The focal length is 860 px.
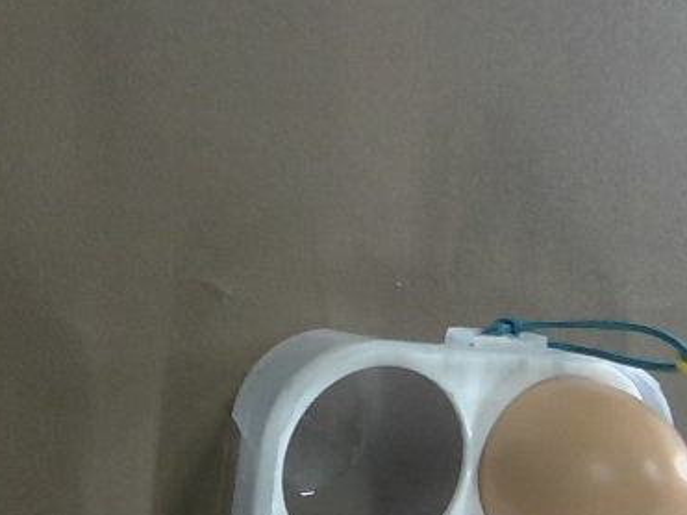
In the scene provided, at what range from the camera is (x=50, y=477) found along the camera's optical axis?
0.19 meters

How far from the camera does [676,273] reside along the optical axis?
25.5 centimetres

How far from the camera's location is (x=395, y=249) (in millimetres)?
220

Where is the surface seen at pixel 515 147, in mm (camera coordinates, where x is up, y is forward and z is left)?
(30, 232, -47)

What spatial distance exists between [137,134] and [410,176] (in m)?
0.07

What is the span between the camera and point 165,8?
0.644 ft

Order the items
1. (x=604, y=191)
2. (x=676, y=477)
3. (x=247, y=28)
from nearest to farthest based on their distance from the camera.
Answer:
(x=676, y=477), (x=247, y=28), (x=604, y=191)

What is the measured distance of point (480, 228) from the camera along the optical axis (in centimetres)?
22.9

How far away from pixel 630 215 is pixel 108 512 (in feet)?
0.53

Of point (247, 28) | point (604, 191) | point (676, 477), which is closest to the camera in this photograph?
point (676, 477)

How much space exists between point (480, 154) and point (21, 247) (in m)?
0.12

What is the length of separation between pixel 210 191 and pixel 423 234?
5.6cm

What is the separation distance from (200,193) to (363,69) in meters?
0.05

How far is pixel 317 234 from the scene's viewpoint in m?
0.21

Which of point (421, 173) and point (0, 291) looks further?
point (421, 173)

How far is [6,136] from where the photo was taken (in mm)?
186

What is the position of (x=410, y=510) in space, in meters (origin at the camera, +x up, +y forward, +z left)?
(-0.061, 0.209, -0.016)

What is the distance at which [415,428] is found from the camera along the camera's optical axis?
0.21 meters

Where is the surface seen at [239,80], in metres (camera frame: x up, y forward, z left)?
(0.042, 0.203, 0.024)

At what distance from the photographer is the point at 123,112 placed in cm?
19.4

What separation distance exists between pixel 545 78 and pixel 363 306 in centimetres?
8.1

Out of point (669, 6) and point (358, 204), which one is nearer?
point (358, 204)

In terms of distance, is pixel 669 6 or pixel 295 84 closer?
pixel 295 84
